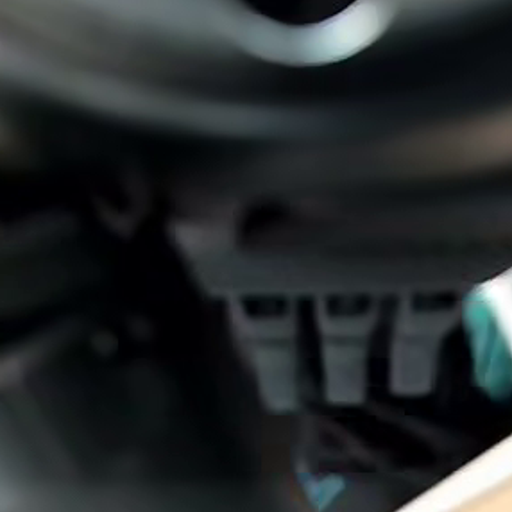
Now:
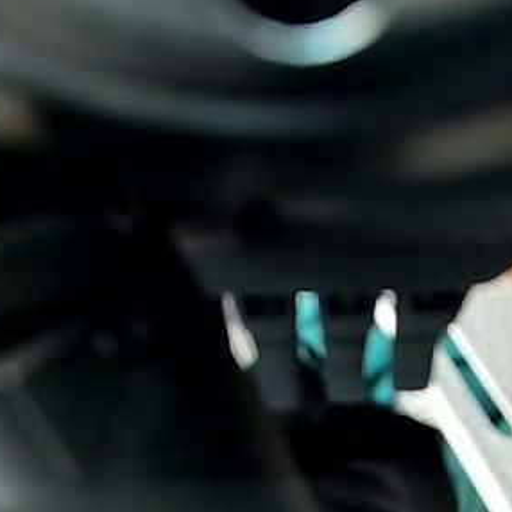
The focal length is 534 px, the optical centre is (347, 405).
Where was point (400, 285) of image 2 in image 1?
on the gripper
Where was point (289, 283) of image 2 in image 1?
on the gripper
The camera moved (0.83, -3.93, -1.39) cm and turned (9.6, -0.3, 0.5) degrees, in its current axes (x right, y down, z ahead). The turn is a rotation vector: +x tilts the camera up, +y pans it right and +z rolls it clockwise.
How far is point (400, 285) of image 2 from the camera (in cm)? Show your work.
In image 1: it moves with the camera, so can't triangulate
Depth ~ 7.4 cm
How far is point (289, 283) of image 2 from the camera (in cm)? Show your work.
In image 1: it moves with the camera, so can't triangulate
Depth ~ 7.2 cm
